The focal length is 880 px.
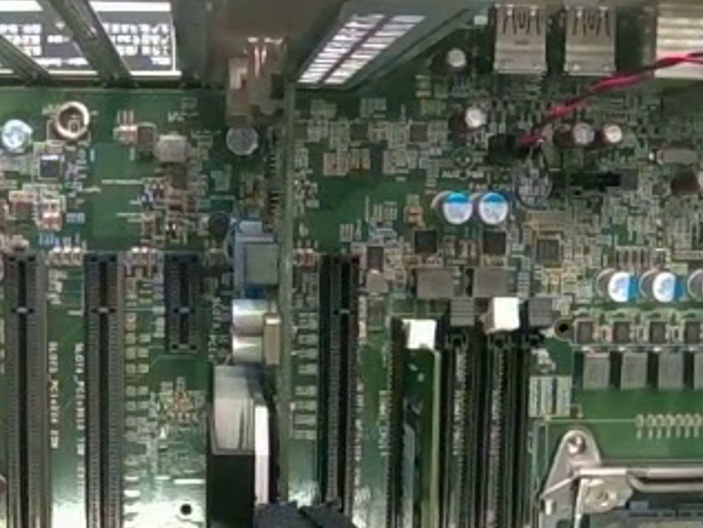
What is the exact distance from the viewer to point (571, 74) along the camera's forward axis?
0.740ft

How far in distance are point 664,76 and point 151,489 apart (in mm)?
167

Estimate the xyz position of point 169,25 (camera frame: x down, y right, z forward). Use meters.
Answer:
(-0.044, -0.034, 0.160)

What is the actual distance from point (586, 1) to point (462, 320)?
0.08 m

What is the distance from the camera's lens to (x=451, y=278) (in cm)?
23.7

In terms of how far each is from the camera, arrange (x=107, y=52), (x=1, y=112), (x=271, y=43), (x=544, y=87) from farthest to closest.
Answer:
(x=544, y=87) > (x=1, y=112) > (x=107, y=52) > (x=271, y=43)

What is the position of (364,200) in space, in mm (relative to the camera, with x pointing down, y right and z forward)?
(-17, 3, 234)

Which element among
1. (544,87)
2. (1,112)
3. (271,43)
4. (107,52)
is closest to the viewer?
(271,43)

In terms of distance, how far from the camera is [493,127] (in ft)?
0.78

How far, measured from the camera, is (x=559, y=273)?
0.24 m

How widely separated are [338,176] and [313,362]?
0.164 ft

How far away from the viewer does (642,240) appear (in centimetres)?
24.7

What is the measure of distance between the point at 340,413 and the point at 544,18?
0.372 ft

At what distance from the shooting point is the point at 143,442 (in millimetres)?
228

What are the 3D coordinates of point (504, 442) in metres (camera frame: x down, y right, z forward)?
(0.049, 0.041, 0.244)

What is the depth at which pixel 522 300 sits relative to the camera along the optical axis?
22.6 centimetres

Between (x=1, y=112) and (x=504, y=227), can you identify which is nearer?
(x=1, y=112)

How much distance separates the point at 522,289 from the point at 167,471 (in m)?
0.11

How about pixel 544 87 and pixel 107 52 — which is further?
pixel 544 87

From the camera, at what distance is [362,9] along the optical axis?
0.436 feet

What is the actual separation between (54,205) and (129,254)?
0.02m

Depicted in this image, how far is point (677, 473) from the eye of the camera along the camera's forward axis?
0.25 meters

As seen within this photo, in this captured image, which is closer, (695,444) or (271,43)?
(271,43)
